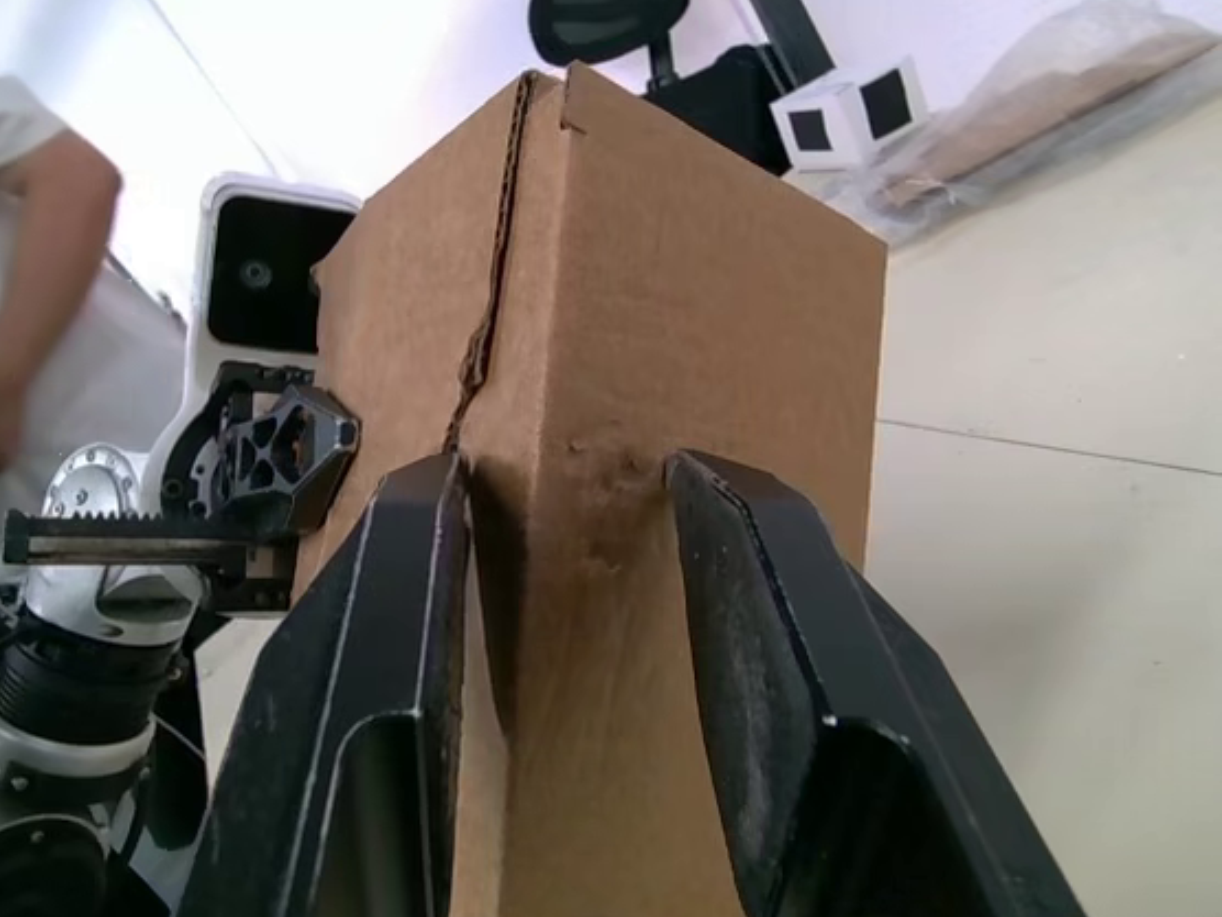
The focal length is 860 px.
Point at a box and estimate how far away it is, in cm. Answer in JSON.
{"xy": [842, 117], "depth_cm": 60.5}
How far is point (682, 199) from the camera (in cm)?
11.1
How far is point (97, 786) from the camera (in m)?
0.306
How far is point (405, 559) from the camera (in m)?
0.072
